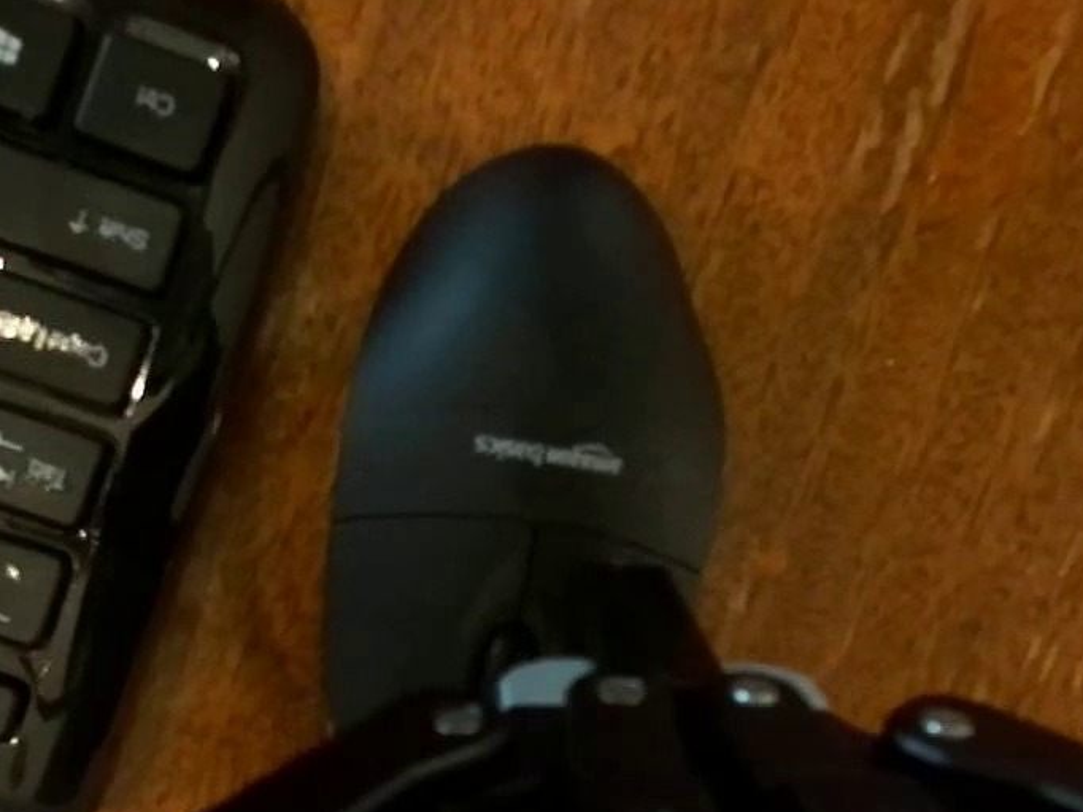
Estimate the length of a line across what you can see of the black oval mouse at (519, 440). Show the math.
Physical size ≈ 5.9 cm
Opposite edges: (344, 427), (722, 456)
Size in pixels = sqrt((722 - 344)^2 + (456 - 427)^2) = 379 px
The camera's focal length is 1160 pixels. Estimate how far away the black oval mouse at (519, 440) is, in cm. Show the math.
Distance from the camera = focal length * physical size / size in pixels = 1160 * 5.9 / 379 = 18.1 cm
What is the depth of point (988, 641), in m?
0.211
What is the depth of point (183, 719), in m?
0.202
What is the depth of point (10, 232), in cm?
17.3
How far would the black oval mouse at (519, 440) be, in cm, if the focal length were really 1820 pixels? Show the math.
Distance from the camera = focal length * physical size / size in pixels = 1820 * 5.9 / 379 = 28.3 cm
